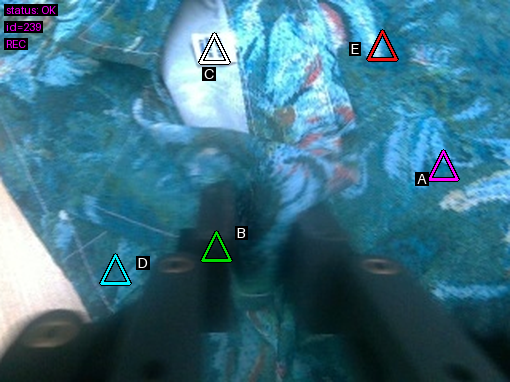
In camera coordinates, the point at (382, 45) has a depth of 0.112 metres.
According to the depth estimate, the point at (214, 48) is 0.112 metres from the camera.
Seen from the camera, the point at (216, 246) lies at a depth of 0.075 metres.
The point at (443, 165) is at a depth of 0.100 metres.
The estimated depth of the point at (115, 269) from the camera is 0.092 metres.
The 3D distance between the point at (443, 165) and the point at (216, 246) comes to 0.068 metres.
